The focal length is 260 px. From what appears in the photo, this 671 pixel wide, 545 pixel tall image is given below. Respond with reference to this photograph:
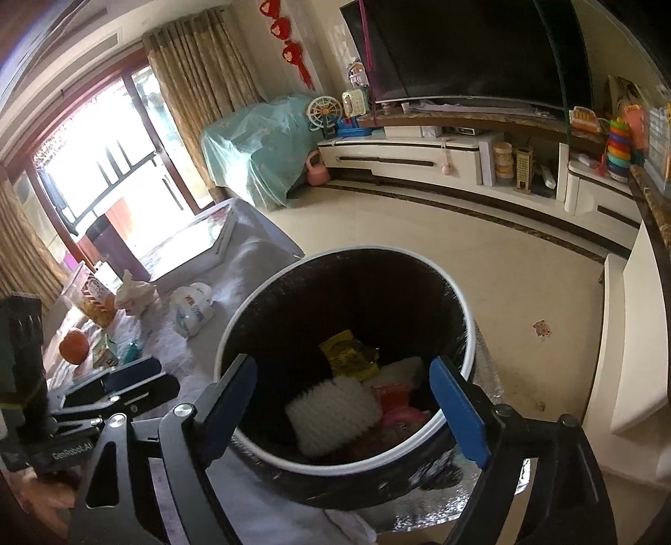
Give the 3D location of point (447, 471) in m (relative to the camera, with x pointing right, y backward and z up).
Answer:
(0.070, -0.126, -0.121)

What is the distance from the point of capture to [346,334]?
286 mm

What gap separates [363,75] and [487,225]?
1230mm

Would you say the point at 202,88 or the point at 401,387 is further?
the point at 202,88

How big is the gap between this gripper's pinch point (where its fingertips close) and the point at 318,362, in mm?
166

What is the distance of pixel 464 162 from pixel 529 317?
72.1 centimetres

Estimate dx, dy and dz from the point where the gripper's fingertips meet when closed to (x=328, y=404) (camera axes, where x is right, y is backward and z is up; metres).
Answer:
(-0.010, -0.075, -0.063)

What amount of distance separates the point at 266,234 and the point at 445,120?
95.9cm

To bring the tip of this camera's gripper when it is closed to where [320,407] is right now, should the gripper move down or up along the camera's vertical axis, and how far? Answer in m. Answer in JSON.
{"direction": "down", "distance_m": 0.066}

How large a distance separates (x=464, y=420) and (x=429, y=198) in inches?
50.99

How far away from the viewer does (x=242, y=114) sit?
1.743 meters

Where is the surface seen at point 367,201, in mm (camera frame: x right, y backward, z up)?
(155, -1378, 481)

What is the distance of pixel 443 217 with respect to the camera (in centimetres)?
106.3

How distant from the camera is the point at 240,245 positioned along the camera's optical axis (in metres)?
0.382

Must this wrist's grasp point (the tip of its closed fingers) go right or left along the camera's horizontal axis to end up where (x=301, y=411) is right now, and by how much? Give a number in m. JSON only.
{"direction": "left", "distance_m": 0.035}

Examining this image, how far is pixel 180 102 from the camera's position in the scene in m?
1.514

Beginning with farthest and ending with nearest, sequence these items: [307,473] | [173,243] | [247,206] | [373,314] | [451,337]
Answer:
[247,206] → [173,243] → [373,314] → [451,337] → [307,473]

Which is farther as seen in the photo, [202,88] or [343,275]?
[202,88]

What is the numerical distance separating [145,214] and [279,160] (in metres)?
2.527

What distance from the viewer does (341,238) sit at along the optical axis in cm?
120.4

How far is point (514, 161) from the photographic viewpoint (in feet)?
2.690

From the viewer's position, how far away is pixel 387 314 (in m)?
0.256

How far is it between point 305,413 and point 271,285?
4.69 inches

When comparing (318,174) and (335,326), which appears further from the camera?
(318,174)

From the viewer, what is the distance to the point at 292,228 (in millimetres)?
1435

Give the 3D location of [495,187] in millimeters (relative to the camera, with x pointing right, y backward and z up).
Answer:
(681, -922, 437)

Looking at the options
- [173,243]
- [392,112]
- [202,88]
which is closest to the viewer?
[173,243]
